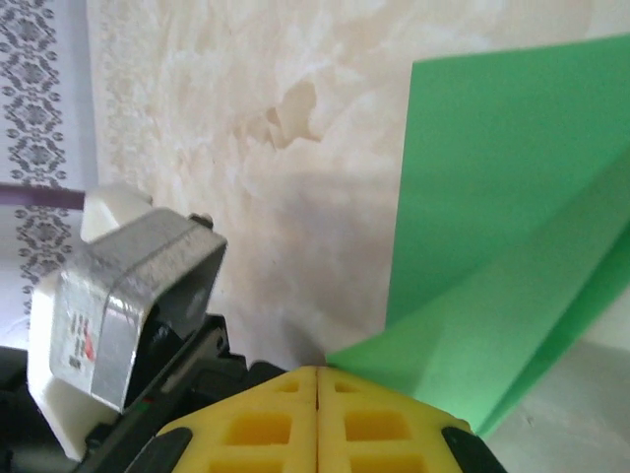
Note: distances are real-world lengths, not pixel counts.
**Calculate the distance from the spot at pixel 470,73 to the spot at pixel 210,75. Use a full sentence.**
The distance separating the spot at pixel 470,73 and the spot at pixel 210,75 is roughly 17.9 cm.

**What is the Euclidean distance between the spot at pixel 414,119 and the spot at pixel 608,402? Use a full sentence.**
The actual distance between the spot at pixel 414,119 and the spot at pixel 608,402 is close to 9.0 cm.

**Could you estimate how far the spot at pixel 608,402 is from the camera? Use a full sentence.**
The camera's distance to the spot at pixel 608,402 comes out to 8.7 cm.

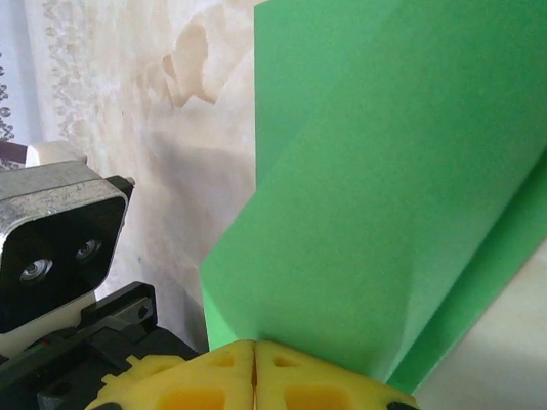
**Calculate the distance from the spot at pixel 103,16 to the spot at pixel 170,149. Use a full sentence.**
The distance separating the spot at pixel 103,16 and the spot at pixel 170,149 is roughly 11.2 cm.

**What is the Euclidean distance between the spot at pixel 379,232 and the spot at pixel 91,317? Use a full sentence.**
The actual distance between the spot at pixel 379,232 and the spot at pixel 91,317 is close to 13.4 cm.

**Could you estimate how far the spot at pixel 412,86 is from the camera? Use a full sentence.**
The camera's distance to the spot at pixel 412,86 comes out to 6.5 cm.

